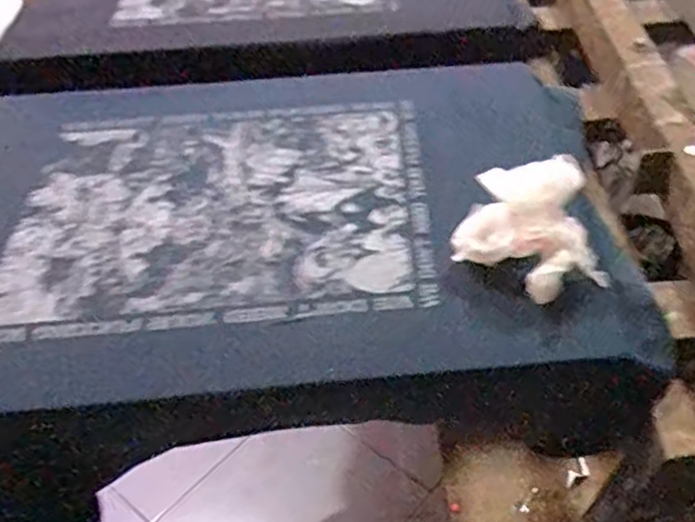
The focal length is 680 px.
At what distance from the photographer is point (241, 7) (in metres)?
0.873

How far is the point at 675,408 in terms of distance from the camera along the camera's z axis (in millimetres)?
464

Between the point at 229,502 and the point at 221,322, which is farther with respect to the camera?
the point at 229,502

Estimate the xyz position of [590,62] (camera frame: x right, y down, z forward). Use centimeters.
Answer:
(27.2, -22.1, 74.7)

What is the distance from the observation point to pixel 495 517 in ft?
3.430

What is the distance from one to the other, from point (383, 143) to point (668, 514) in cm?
78.0

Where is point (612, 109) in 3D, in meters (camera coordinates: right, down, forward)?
(0.264, -0.151, 0.658)

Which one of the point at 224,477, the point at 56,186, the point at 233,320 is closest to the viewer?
the point at 233,320

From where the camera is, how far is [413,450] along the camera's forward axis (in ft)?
4.619

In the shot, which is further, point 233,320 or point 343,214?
point 343,214

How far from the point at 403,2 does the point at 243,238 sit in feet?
1.381

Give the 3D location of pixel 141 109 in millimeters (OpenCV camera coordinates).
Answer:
(-204, -151, 734)

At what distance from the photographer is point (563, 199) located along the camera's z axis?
18.14 inches

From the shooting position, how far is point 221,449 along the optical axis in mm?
1390

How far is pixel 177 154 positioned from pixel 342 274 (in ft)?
0.732

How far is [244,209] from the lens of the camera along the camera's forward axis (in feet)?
1.960

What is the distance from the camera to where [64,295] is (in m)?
0.549

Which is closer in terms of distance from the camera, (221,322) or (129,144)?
(221,322)

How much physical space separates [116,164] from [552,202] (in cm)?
39.5

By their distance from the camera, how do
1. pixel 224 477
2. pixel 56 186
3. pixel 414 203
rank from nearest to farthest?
pixel 414 203 < pixel 56 186 < pixel 224 477

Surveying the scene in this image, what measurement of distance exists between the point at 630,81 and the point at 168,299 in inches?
17.79

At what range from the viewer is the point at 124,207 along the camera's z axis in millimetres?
608

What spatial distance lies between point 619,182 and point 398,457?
3.031 feet
